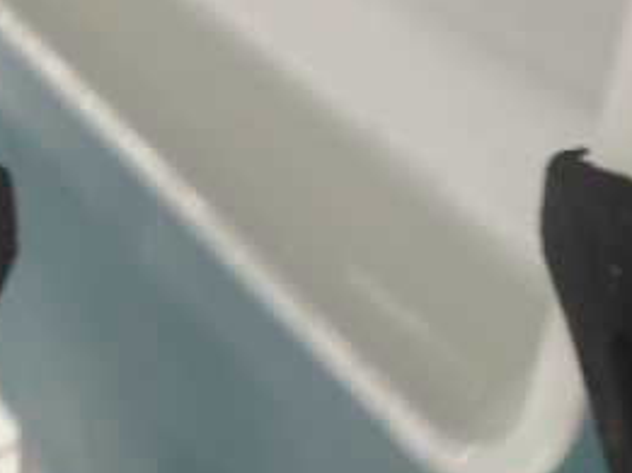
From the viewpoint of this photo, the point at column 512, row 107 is 32.5 centimetres away.
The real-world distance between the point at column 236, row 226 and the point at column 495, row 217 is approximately 6.0 centimetres.
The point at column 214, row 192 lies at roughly 36.7 centimetres from the camera.
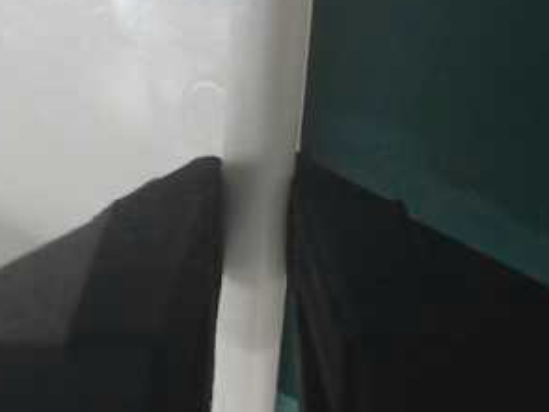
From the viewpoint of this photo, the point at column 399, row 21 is 17.4 centimetres away.
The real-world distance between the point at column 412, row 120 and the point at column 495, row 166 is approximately 1.4 centimetres.
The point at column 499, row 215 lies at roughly 17.7 centimetres from the camera.
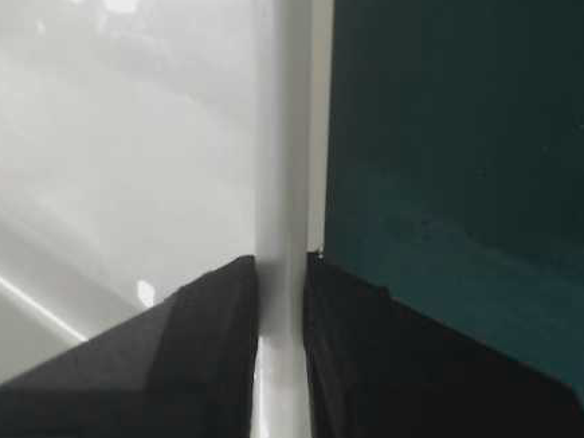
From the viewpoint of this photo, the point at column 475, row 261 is 18.7 centimetres away.
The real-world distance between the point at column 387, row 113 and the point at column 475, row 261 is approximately 3.7 centimetres.
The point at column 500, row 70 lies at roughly 17.2 centimetres from the camera.
